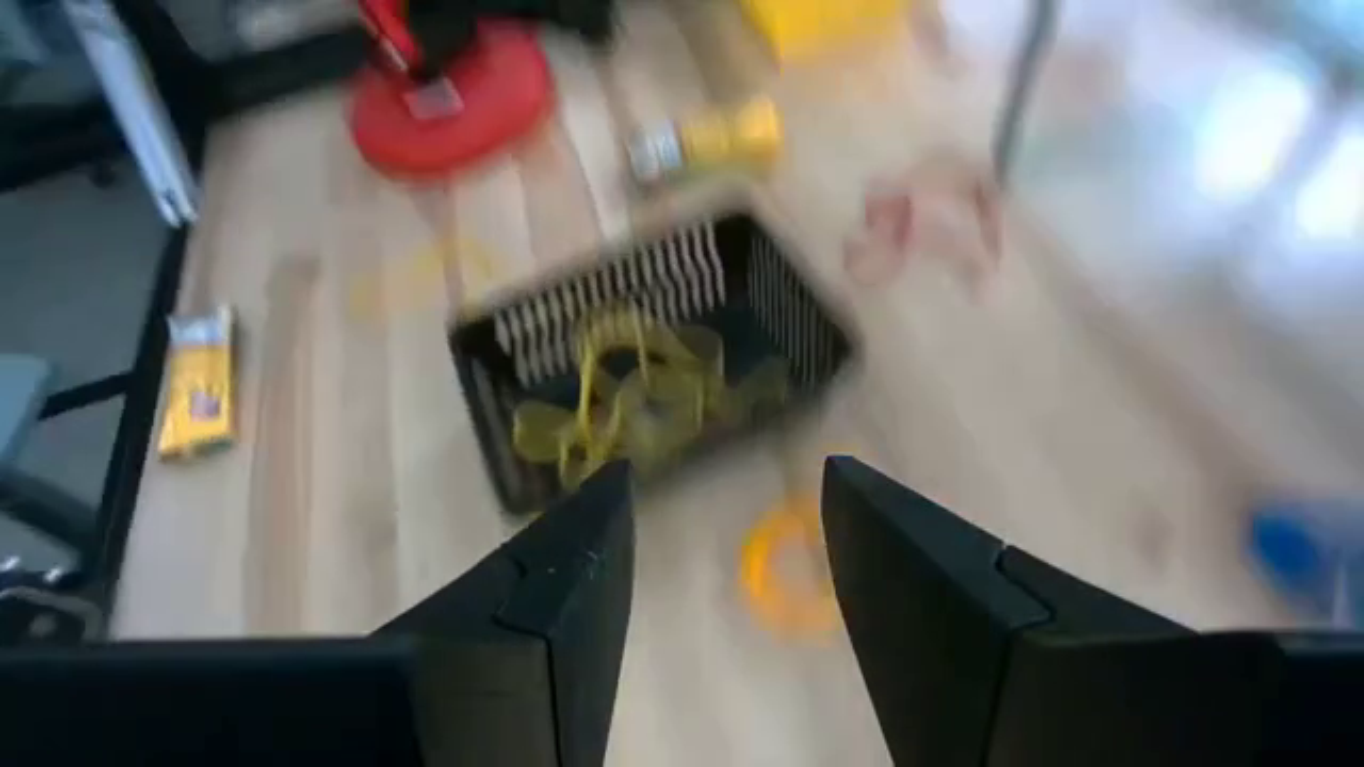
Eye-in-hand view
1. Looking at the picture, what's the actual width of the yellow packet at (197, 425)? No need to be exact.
About 3 centimeters across.
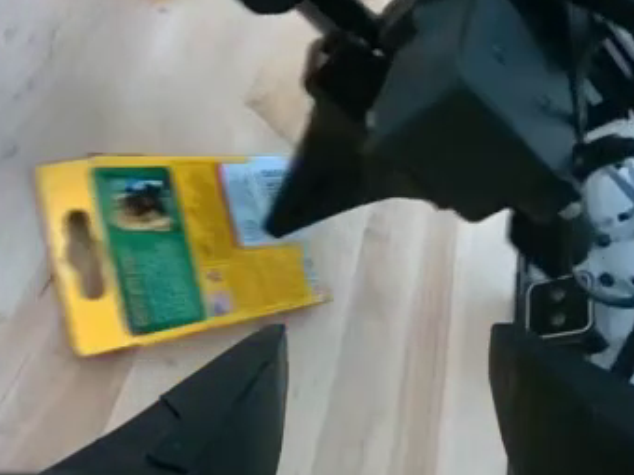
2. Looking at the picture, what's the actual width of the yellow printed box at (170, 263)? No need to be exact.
About 9 centimeters across.
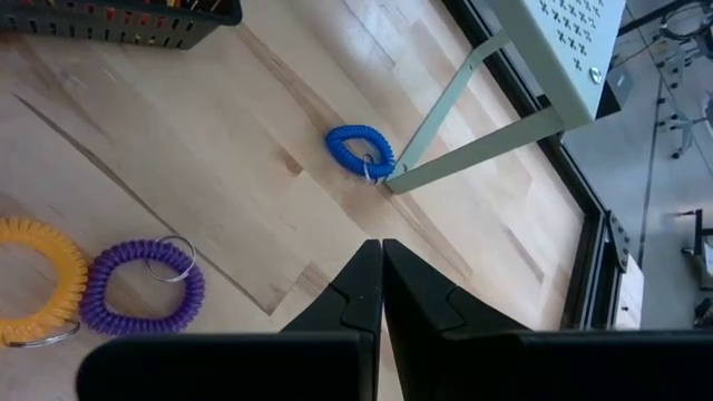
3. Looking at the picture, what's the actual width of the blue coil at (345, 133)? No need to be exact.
About 5 centimeters across.
